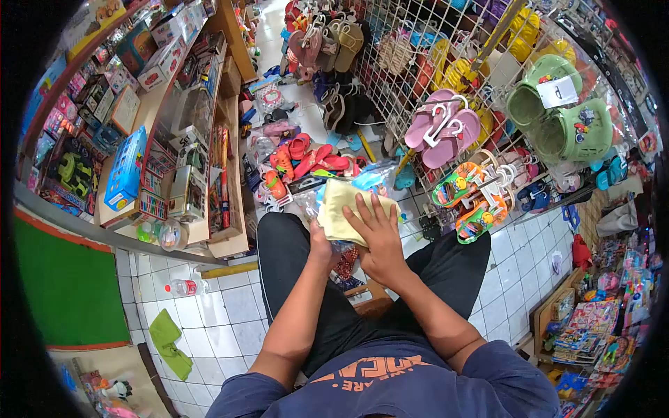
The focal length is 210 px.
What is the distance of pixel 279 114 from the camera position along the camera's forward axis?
48.56 inches

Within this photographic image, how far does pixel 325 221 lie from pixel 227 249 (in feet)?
2.32

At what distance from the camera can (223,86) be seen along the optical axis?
3.283 ft

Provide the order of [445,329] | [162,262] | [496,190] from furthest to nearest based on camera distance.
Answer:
[162,262] → [496,190] → [445,329]

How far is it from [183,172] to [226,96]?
81.0 centimetres

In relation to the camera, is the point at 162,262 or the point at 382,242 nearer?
the point at 382,242

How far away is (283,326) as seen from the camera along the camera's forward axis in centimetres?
36.9

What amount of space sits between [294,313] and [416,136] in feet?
1.75

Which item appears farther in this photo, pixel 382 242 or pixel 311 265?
pixel 311 265

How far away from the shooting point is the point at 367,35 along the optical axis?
687mm

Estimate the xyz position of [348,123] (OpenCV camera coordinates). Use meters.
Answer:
(0.031, -0.414, 1.023)

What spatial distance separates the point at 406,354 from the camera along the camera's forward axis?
30.9 cm

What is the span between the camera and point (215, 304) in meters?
0.96

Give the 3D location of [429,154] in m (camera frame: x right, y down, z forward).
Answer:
(0.236, -0.138, 0.538)

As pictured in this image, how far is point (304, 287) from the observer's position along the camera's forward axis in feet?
1.33

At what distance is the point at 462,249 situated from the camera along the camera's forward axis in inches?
20.52

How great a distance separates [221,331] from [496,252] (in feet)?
5.62

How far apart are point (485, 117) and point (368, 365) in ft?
1.93

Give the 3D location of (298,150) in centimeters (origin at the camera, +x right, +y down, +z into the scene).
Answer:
(-22.1, -27.5, 103.4)

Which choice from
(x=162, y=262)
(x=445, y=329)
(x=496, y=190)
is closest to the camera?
(x=445, y=329)

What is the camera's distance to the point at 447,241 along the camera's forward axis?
616 millimetres

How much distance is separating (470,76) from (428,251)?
569 millimetres
